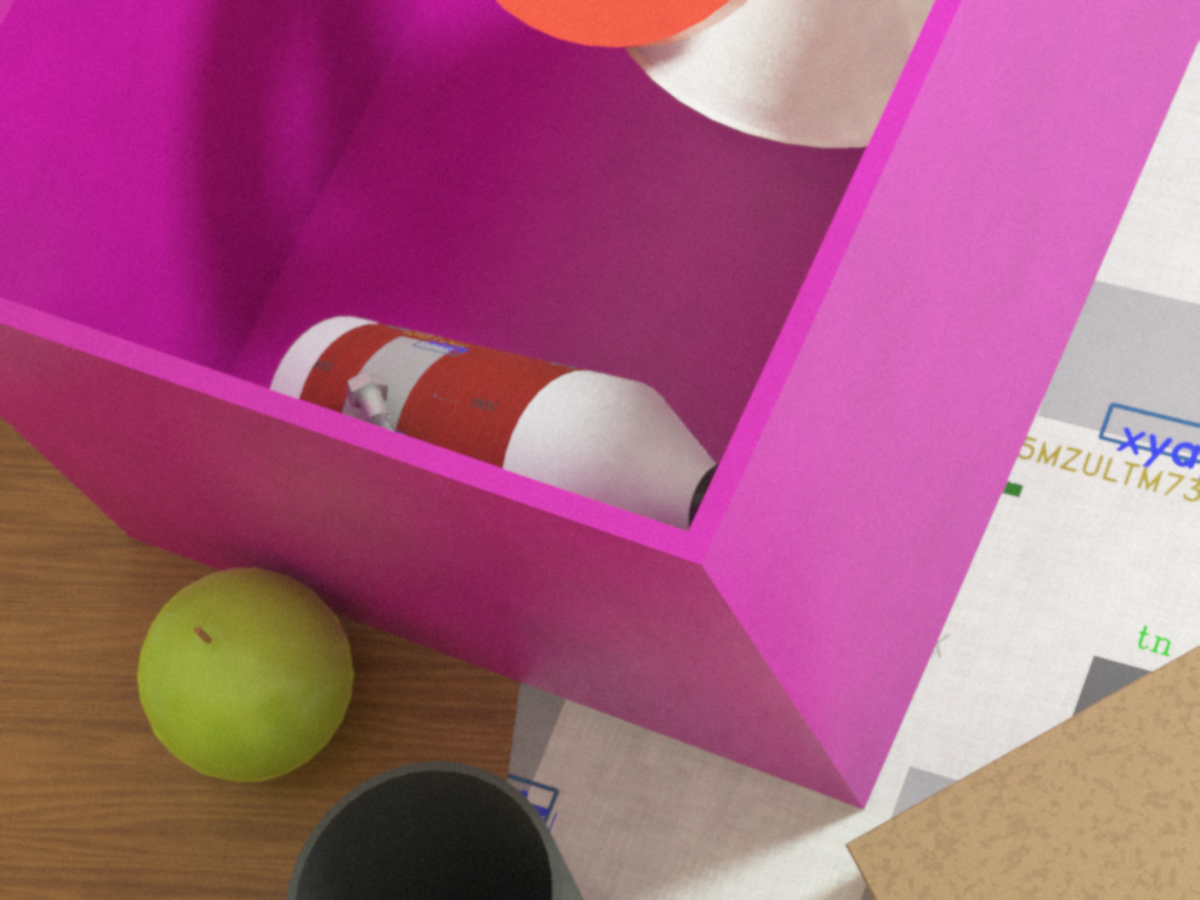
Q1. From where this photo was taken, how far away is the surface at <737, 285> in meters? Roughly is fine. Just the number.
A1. 1.14

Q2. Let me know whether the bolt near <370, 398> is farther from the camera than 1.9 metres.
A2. no

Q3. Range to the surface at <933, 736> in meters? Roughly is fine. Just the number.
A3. 1.06

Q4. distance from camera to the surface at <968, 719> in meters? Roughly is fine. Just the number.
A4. 1.06

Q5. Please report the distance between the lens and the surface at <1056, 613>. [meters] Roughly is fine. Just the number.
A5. 1.06

